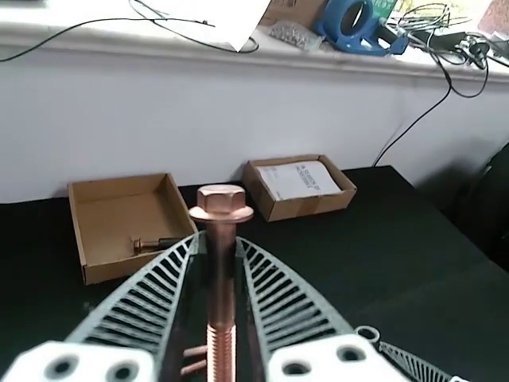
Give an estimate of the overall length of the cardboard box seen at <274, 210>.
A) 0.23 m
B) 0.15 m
A) 0.23 m

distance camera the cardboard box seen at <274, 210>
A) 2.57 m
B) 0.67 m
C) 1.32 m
B) 0.67 m

